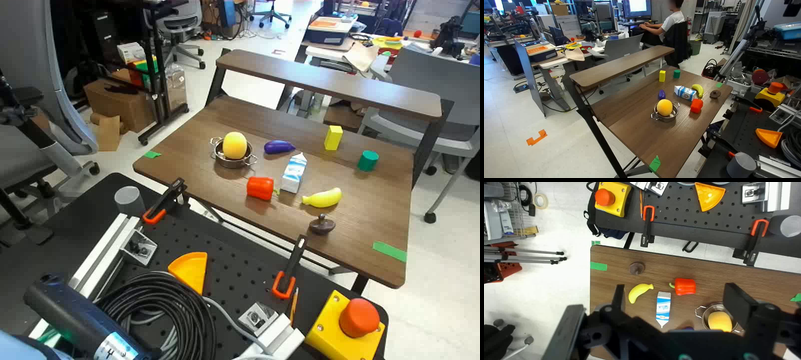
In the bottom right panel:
Q: is the carton at pixel (663, 308) over 3 inches wide
Options: Yes | No
A: No
Q: Okay, and how long is the carton at pixel (663, 308)?
Options: 1 inch | 4 inches | 2 inches
A: 4 inches
Q: How far does the carton at pixel (663, 308) lie from the point of view of this shot?
Options: 34 inches | 21 inches
A: 21 inches
